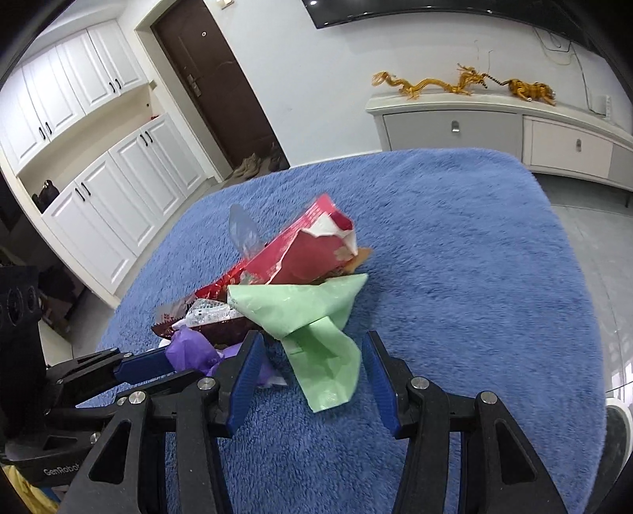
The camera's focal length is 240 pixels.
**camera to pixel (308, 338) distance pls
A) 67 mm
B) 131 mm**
B) 131 mm

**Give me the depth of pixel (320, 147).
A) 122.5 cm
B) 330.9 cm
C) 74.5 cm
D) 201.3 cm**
A) 122.5 cm

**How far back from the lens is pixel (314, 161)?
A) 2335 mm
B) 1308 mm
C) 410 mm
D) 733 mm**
B) 1308 mm

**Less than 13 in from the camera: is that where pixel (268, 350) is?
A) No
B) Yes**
B) Yes

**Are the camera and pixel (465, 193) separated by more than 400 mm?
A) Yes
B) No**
B) No

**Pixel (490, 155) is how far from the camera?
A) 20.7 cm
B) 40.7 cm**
A) 20.7 cm

